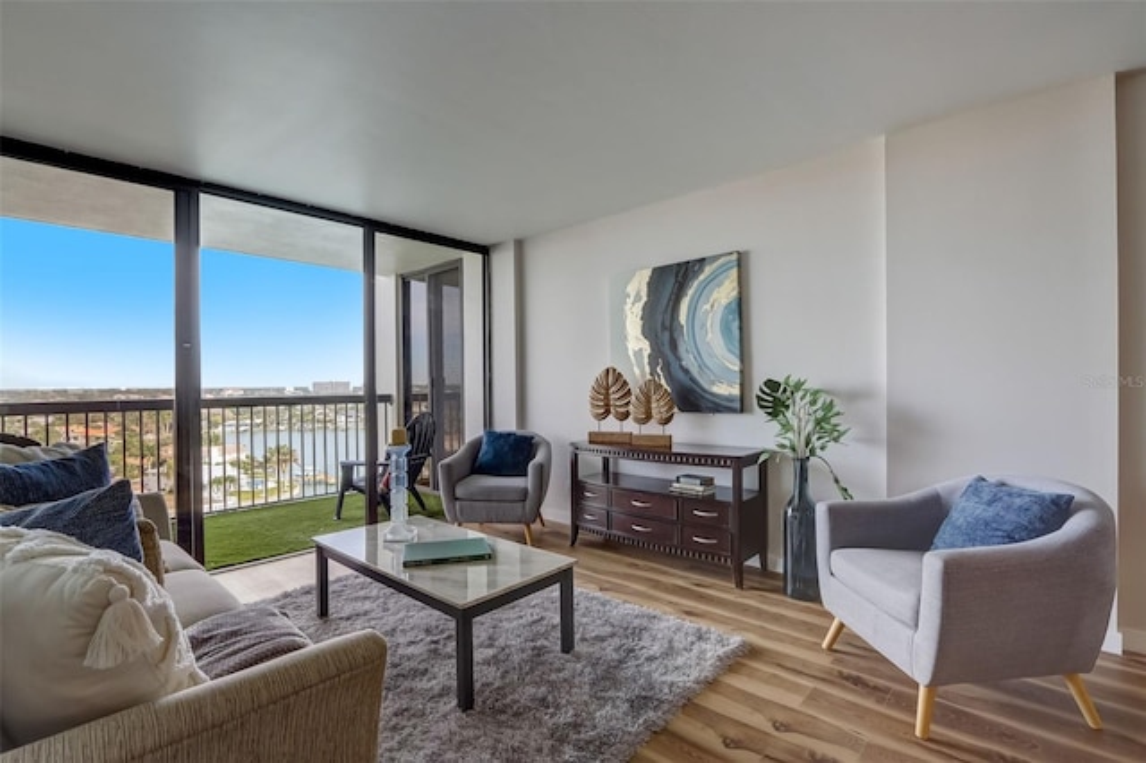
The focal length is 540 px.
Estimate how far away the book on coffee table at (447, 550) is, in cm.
226.9
